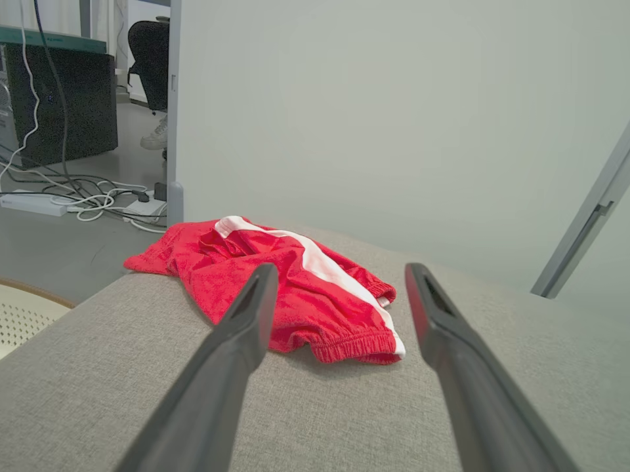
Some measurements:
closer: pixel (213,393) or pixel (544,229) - pixel (213,393)
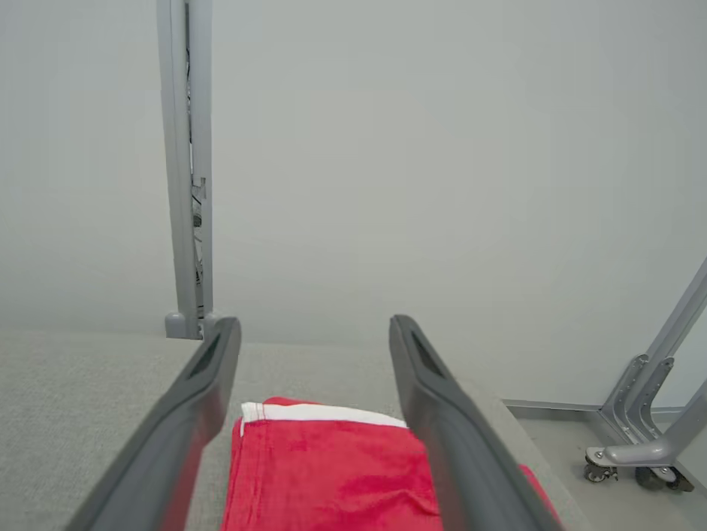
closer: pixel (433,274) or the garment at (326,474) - the garment at (326,474)
